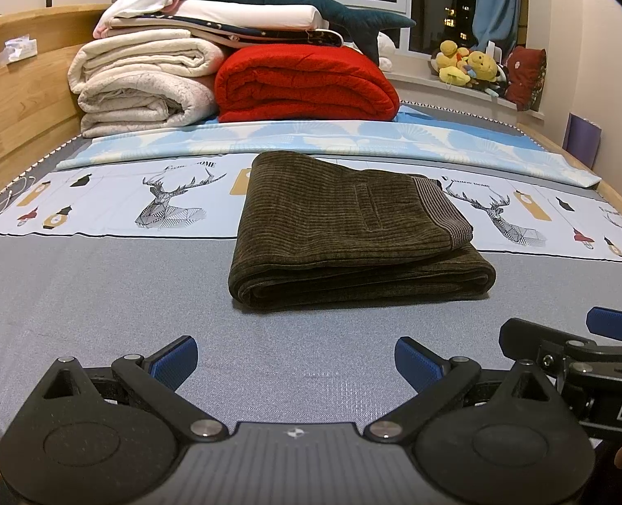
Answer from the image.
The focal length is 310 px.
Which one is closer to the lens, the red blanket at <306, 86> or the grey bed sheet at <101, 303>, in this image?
The grey bed sheet
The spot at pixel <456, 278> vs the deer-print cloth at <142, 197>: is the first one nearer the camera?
Yes
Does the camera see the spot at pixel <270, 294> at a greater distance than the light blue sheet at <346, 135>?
No
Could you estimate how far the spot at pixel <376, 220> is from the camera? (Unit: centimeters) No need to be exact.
37 centimeters
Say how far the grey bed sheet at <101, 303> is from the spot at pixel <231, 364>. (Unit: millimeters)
194 millimeters
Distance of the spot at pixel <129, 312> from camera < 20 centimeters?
No
